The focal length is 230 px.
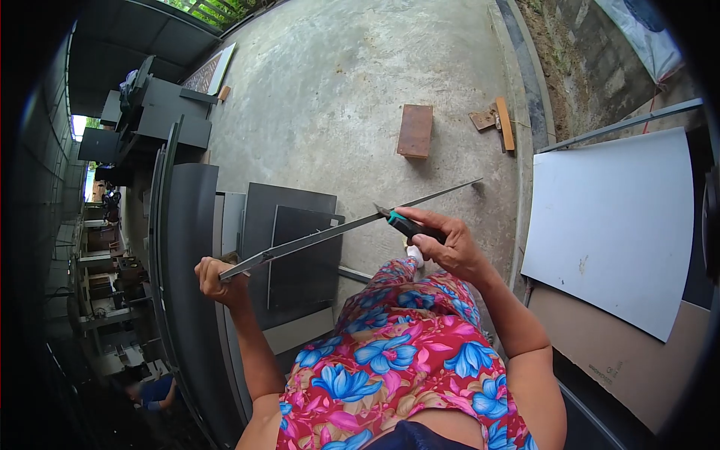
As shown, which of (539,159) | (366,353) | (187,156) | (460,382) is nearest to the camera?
(460,382)

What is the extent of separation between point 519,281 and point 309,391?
1.08 meters

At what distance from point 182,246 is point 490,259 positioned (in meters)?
1.42

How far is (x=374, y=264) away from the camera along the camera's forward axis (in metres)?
1.37

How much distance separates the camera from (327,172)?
1418 millimetres

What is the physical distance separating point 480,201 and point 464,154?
26.4cm

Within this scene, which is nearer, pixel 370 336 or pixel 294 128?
pixel 370 336

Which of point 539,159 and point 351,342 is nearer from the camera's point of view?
point 351,342

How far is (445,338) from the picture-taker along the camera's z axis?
0.800ft

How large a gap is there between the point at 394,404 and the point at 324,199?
1.23m

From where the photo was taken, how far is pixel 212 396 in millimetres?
704

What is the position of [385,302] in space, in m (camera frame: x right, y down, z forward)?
(0.032, 0.134, 0.396)

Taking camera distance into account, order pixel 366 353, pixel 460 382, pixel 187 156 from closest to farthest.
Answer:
pixel 460 382
pixel 366 353
pixel 187 156

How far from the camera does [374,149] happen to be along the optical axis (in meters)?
1.30

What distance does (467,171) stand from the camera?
44.59 inches

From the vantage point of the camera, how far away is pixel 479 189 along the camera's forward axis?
1.12 metres

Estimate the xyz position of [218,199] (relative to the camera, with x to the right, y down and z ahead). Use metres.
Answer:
(-0.590, -0.104, 0.776)

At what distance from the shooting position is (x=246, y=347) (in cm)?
31.6

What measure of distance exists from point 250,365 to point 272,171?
1.46 meters

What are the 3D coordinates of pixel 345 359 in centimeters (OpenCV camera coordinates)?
(-2.6, 15.4, 23.6)

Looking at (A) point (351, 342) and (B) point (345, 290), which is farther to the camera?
(B) point (345, 290)

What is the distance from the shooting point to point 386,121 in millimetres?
1268

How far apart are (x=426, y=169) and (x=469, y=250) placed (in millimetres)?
1023
